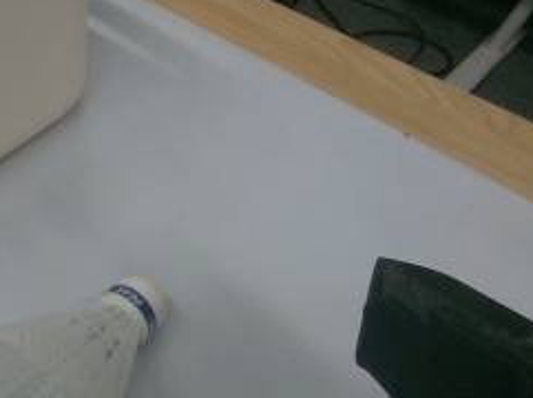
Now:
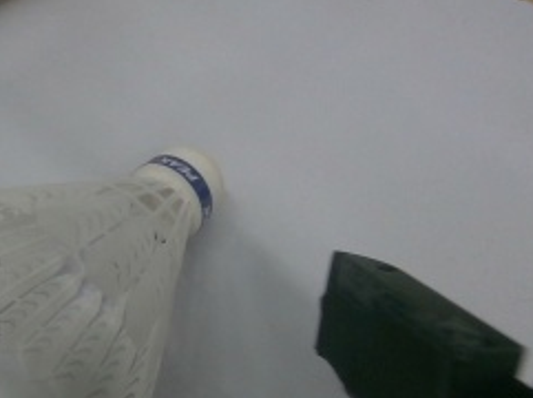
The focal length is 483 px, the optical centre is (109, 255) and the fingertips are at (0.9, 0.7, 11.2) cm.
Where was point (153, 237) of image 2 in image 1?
[108, 351]
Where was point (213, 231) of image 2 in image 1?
[163, 335]
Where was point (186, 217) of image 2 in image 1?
[135, 332]
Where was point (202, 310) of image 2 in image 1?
[156, 397]
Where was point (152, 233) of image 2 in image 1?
[110, 344]
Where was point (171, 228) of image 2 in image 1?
[122, 342]
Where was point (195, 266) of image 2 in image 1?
[149, 363]
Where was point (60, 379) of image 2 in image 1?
out of view
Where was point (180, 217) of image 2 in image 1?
[129, 332]
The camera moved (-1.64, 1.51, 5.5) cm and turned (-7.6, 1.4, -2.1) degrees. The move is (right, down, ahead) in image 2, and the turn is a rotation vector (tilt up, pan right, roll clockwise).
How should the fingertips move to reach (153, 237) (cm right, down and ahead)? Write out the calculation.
Match in image 1: (108, 351)
Lens distortion: small
Corrected for the turn = (108, 351) rotated by (7.6, -1.4, 2.1) degrees = (94, 285)
Shift in x = 94 − 153 = -59 px
Pixels from centre = 94 − 109 = -15 px
Depth = (focal length × move right − pixels from centre × move ahead) ÷ shift = (483 × (-1.64) − (-15) × 5.5) ÷ (-59) = (-792.12 − (-82.5)) ÷ (-59) = -709.62 ÷ (-59) = 12.0 cm
Right of the camera = (x − centre x) × depth ÷ focal length = (153 − 109) × 12.0 ÷ 483 = 1.1 cm
Down from the camera = (y − centre y) × depth ÷ focal length = (237 − 255) × 12.0 ÷ 483 = -0.4 cm
Offset = (right, down, depth) − fingertips = (1.1, -0.4, 12.0) − (0.9, 0.7, 11.2) = (0.2, -1.1, 0.8) cm
Between the fingers? maybe
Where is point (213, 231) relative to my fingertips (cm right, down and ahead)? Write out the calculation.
Match in image 1: (163, 335)
Lens distortion: small
Corrected for the turn = (163, 335) rotated by (7.6, -1.4, 2.1) degrees = (149, 272)
Shift in x = 149 − 213 = -64 px
Pixels from centre = 149 − 109 = 40 px
Depth = (focal length × move right − pixels from centre × move ahead) ÷ shift = (483 × (-1.64) − 40 × 5.5) ÷ (-64) = (-792.12 − 220) ÷ (-64) = -1012.12 ÷ (-64) = 15.8 cm
Right of the camera = (x − centre x) × depth ÷ focal length = (213 − 109) × 15.8 ÷ 483 = 3.4 cm
Down from the camera = (y − centre y) × depth ÷ focal length = (231 − 255) × 15.8 ÷ 483 = -0.8 cm
Offset = (right, down, depth) − fingertips = (3.4, -0.8, 15.8) − (0.9, 0.7, 11.2) = (2.5, -1.5, 4.6) cm
Between the fingers? no
